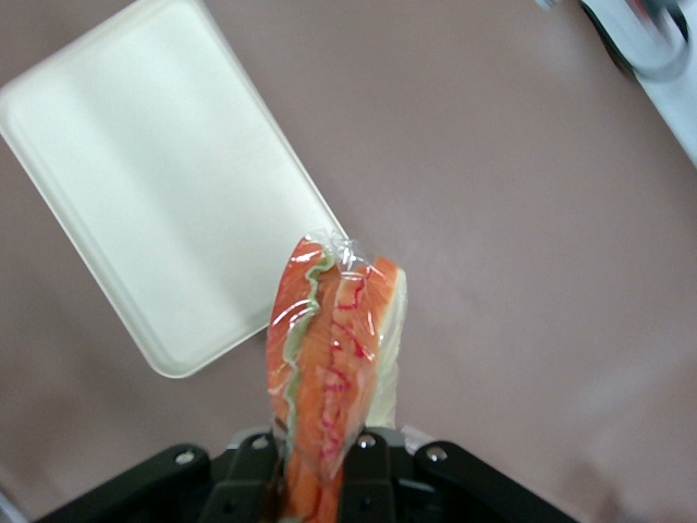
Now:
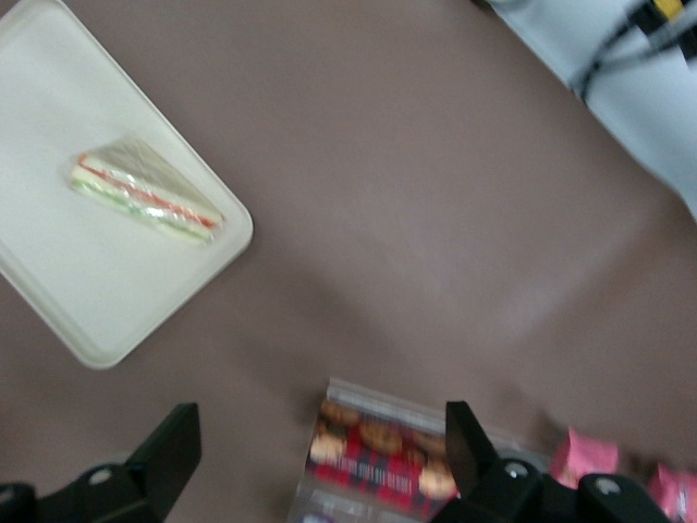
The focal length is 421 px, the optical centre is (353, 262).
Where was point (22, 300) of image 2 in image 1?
[99, 295]
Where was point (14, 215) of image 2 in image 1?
[105, 206]
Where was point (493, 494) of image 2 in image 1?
on the gripper
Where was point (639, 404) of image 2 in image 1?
out of view
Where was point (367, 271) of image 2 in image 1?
[460, 321]
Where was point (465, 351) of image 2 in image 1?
[547, 417]
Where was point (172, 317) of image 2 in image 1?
[252, 337]
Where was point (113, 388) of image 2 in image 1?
[179, 400]
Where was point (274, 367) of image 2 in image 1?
hidden
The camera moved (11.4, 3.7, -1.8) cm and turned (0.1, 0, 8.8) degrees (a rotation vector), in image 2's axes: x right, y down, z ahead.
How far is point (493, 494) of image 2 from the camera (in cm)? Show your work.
Same point in image 1: it moves with the camera, so can't triangulate
Depth by eye ≈ 8.7 cm
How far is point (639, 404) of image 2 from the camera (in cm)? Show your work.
Same point in image 1: out of view, so can't triangulate
Depth by eye ≈ 49.3 cm
